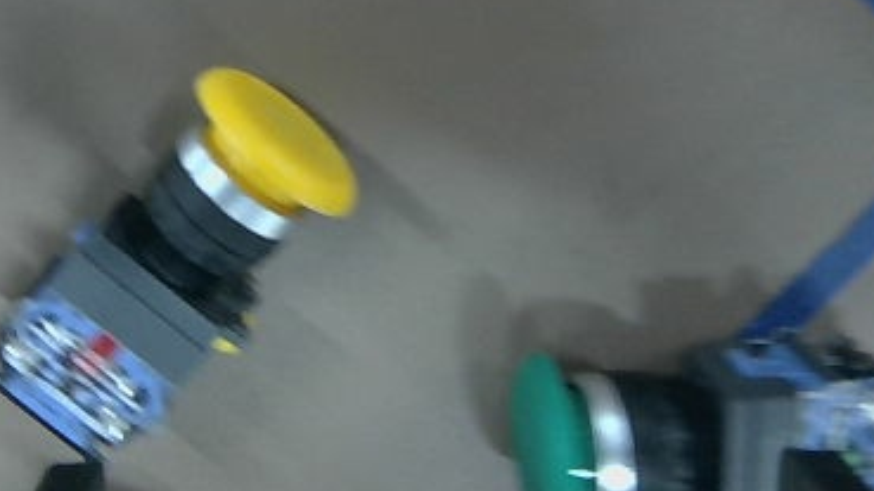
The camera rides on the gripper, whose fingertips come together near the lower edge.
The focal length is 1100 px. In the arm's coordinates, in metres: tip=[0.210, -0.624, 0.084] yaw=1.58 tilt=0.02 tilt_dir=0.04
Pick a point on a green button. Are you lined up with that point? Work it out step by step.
Green button: at (548, 413)
Going straight down, the gripper lands at: (405, 294)
Offset right in the image: about 0.027 m
Offset up in the image: about -0.016 m
Image right, in the arm's axes = (cos(yaw), sin(yaw)) = (cos(1.58), sin(1.58)) = (-0.009, 1.000)
Image up, in the arm's axes = (-sin(yaw), cos(yaw)) = (-1.000, -0.009)
Move = offset right * image right + offset up * image up = 0.027 * (-0.009, 1.000) + (-0.016) * (-1.000, -0.009) = (0.016, 0.027) m
New position = tip + move = (0.210, -0.624) + (0.016, 0.027) = (0.226, -0.597) m
Length of the move = sqrt(0.016^2 + 0.027^2) = 0.031 m
Lined up (within 0.02 m)? 0.031 >= 0.02, so no
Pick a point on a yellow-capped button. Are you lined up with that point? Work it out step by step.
Yellow-capped button: at (264, 141)
Going straight down, the gripper lands at: (405, 294)
Offset right in the image: about -0.028 m
Offset up in the image: about 0.041 m
Image right, in the arm's axes = (cos(yaw), sin(yaw)) = (cos(1.58), sin(1.58)) = (-0.009, 1.000)
Image up, in the arm's axes = (-sin(yaw), cos(yaw)) = (-1.000, -0.009)
Move = offset right * image right + offset up * image up = -0.028 * (-0.009, 1.000) + 0.041 * (-1.000, -0.009) = (-0.041, -0.028) m
New position = tip + move = (0.210, -0.624) + (-0.041, -0.028) = (0.169, -0.652) m
Length of the move = sqrt((-0.041)^2 + (-0.028)^2) = 0.050 m
Lined up (within 0.02 m)? 0.050 >= 0.02, so no
